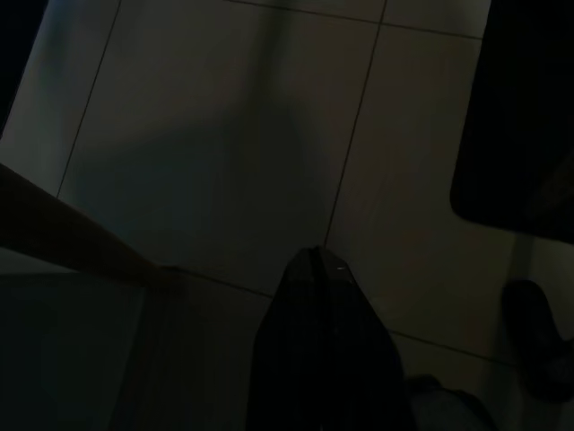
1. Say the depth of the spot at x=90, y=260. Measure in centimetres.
34.5 centimetres
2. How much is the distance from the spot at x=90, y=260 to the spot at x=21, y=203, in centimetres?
11.5 centimetres
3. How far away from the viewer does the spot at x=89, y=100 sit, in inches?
31.7 inches
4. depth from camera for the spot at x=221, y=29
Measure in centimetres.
79.8 centimetres
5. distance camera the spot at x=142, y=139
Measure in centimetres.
78.7 centimetres
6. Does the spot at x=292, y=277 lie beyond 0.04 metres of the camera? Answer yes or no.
Yes
